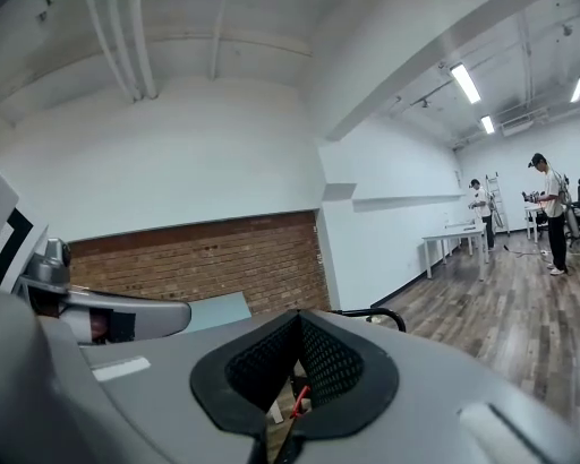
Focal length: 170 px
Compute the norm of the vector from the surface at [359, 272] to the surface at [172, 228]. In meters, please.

Close to 1.85 m.

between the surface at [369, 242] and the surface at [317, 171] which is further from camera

The surface at [369, 242] is the more distant one.

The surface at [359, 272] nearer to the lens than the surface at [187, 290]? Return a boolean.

false

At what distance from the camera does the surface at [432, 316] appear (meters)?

About 1.39 m from the camera.

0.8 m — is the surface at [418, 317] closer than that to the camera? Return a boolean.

false

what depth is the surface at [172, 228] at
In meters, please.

That's 1.30 m.

